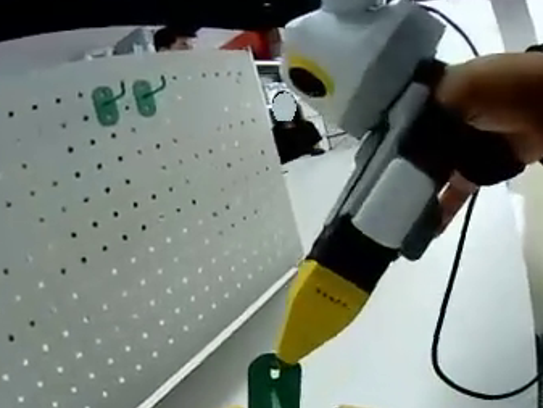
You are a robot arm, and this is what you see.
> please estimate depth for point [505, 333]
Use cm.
26.8 cm
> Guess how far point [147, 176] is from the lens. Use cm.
35.7 cm
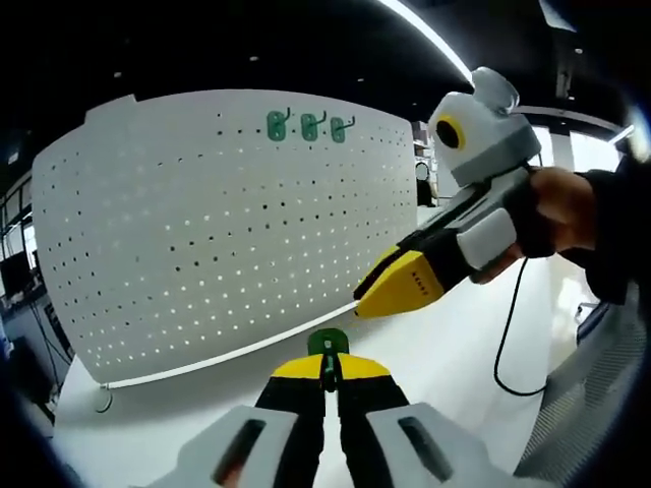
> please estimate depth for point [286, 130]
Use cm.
25.7 cm
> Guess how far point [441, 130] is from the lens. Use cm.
11.9 cm
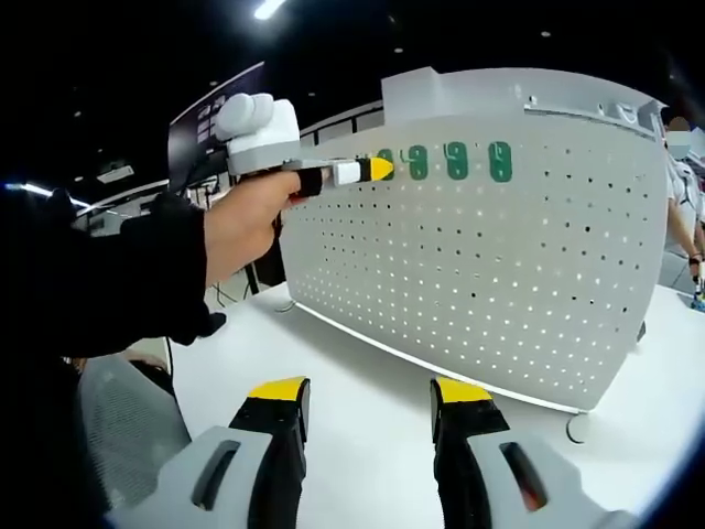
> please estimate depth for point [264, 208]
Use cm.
18.1 cm
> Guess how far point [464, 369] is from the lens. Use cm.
31.4 cm
